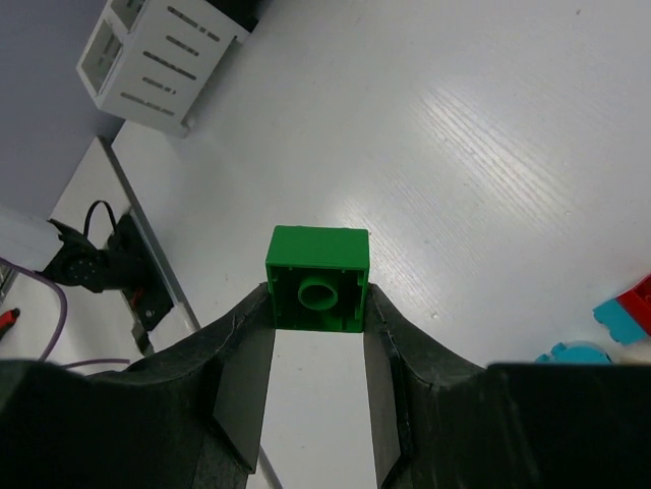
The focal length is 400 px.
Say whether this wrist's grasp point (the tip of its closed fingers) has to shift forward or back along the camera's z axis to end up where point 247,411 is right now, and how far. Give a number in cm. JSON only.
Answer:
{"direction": "back", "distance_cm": 5.0}

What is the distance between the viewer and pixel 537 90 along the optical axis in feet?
1.152

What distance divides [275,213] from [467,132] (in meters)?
0.247

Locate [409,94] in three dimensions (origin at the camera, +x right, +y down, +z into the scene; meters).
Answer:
(0.080, -0.155, 0.418)

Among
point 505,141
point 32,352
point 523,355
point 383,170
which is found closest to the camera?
point 523,355

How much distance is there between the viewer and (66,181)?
31.13 inches

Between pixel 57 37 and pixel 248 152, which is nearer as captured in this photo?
pixel 248 152

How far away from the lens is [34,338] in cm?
84.0

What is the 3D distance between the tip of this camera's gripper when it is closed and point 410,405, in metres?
0.097

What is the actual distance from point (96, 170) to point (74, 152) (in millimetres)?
63

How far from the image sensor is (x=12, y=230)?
47.2 cm

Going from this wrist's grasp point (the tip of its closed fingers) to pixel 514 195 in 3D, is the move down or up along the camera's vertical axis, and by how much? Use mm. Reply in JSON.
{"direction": "up", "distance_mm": 61}

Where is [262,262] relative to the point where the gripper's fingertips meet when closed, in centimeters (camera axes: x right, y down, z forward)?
(-8.5, 0.7, 36.1)

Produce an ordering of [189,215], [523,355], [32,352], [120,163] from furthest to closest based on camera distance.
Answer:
[32,352]
[120,163]
[189,215]
[523,355]

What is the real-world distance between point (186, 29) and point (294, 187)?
0.246 metres

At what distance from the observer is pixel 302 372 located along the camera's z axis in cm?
46.4

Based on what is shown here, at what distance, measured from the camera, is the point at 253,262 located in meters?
0.519

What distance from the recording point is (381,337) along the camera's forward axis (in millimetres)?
93

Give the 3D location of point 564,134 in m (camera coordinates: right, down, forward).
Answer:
(0.197, -0.091, 0.337)

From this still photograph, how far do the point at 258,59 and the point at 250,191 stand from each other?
0.182 m

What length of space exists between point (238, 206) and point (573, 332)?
16.13 inches

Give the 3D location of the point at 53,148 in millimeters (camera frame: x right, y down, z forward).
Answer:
(-516, -173, 727)

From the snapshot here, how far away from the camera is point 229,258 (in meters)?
0.544

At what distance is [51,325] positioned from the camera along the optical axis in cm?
80.5

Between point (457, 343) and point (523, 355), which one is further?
point (457, 343)

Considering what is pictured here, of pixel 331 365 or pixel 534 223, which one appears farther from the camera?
pixel 331 365

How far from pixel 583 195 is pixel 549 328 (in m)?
0.114
